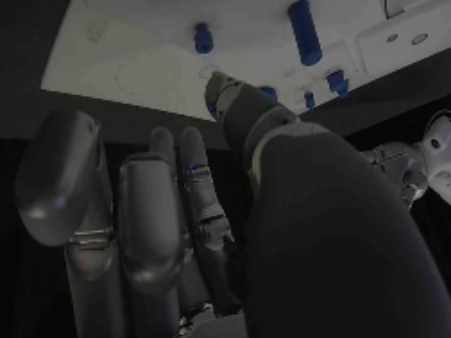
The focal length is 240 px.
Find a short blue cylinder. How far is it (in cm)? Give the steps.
Location: (301, 20)
Edge pixels: (297, 3), (313, 63)
Apparent span = √((313 − 297)² + (63 − 3)²) = 62 px
Real span ≈ 3.8 cm
Depth = focal length × real span ÷ apparent span = 240 × 3.8 ÷ 62 = 14.7 cm
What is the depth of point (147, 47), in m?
0.170
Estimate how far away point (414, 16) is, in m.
0.204
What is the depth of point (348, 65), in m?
0.289
